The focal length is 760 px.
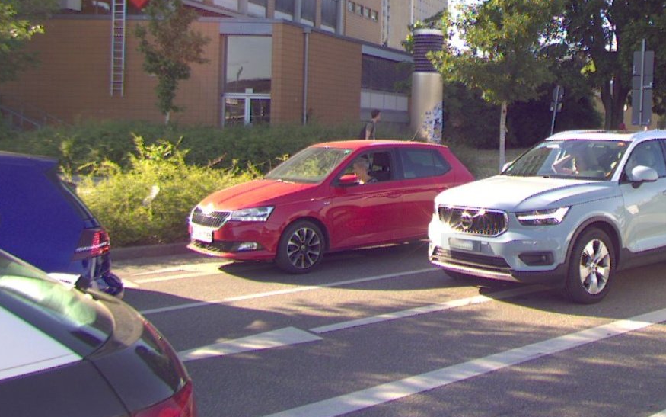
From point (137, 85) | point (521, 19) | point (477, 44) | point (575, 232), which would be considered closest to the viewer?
point (575, 232)

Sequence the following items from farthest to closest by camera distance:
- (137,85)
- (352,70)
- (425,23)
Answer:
(352,70)
(137,85)
(425,23)

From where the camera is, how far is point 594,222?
6.88 m

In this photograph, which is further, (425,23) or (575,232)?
(425,23)

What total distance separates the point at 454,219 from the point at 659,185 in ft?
7.37

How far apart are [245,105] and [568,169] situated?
21.5 meters

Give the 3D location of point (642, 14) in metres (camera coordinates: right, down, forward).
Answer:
(13.04, -7.83, 30.06)

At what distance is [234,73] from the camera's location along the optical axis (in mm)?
29350

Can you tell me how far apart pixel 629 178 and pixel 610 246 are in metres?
0.76

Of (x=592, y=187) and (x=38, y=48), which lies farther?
(x=38, y=48)

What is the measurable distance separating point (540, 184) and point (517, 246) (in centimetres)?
71

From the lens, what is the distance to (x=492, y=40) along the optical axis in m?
14.4

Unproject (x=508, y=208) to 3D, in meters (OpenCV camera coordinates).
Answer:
(1.61, 0.01, 6.81)

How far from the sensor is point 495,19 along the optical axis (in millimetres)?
15021

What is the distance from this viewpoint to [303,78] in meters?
28.7

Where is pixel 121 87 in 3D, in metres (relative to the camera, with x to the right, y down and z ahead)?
(-7.85, -4.41, 29.35)

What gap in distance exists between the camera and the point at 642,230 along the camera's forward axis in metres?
7.41

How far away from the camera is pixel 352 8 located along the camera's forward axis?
199 ft

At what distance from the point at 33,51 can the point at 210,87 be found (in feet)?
19.3

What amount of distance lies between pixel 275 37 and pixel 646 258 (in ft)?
70.5

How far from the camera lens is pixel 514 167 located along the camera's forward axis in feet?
27.4

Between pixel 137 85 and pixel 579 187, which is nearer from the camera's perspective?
pixel 579 187

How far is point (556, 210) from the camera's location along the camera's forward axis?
22.2 feet
